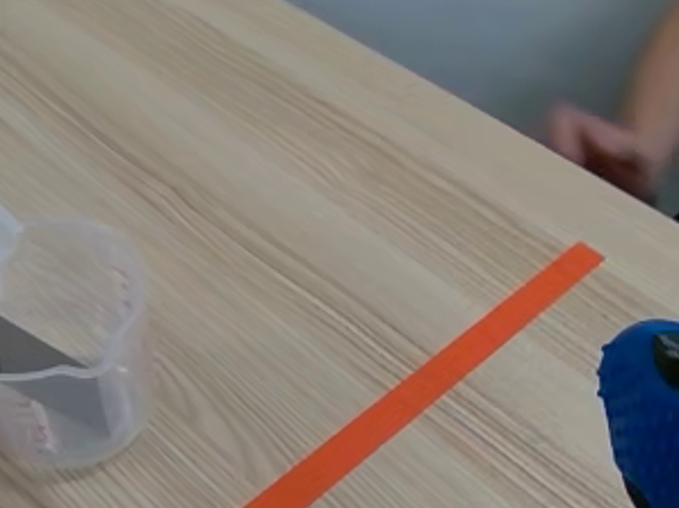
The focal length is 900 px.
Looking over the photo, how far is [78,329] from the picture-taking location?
443mm

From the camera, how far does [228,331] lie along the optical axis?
47.7cm

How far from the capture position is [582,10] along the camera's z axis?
3.232 feet

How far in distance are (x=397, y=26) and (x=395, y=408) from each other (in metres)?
0.632

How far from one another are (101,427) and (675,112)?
62.3 cm

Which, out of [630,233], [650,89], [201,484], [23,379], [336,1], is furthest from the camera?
[336,1]

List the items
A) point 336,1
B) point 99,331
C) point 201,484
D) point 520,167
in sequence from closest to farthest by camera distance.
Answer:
point 201,484
point 99,331
point 520,167
point 336,1

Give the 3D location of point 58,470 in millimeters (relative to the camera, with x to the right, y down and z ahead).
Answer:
(-131, 101, 406)

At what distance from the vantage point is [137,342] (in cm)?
38.2

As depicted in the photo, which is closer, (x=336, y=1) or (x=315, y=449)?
(x=315, y=449)

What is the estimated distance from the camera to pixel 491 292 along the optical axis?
0.512 m

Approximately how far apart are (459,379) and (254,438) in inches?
4.43

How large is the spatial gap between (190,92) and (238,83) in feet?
0.117

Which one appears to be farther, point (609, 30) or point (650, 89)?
point (609, 30)

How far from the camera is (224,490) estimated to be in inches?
16.01

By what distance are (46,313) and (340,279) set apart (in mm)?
164

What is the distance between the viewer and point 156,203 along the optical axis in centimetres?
54.6

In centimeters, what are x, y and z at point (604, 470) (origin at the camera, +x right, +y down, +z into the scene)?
(12.9, 10.6, 43.0)

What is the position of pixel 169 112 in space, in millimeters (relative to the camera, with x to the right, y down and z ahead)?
(-115, -95, 613)

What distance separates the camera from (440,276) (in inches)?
20.42

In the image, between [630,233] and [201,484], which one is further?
[630,233]

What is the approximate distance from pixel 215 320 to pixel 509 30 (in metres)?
0.638

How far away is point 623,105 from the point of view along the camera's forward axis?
84.5 cm
